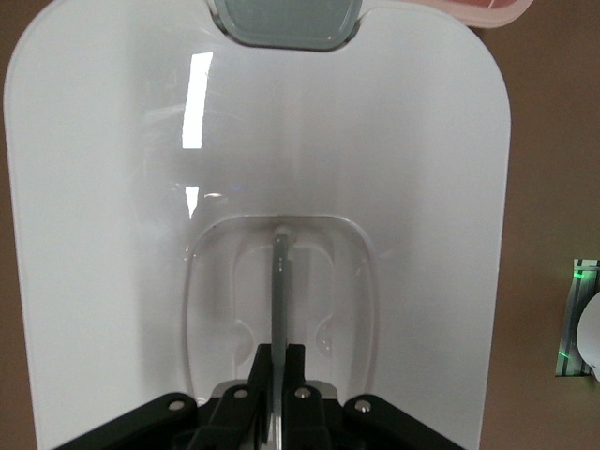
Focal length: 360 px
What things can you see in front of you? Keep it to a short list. White lid-like panel, grey-green tab, thin grey rod, pink object, shiny greenish item, white rounded object
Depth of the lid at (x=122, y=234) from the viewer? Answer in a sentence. The depth is 19.6 cm.
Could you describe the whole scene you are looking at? You are looking at a large, glossy white panel with rounded corners, which resembles a lid and lies over a brown surface. Your black gripper fingers are at the bottom of the view with a thin grey rod between them, over a recessed area of the panel. A grey-green tab and part of a pink object show along the top, and a shiny greenish item with a white rounded object sits at the right edge.
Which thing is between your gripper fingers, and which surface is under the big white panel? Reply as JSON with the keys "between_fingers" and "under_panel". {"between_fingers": "thin grey rod", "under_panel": "brown surface"}
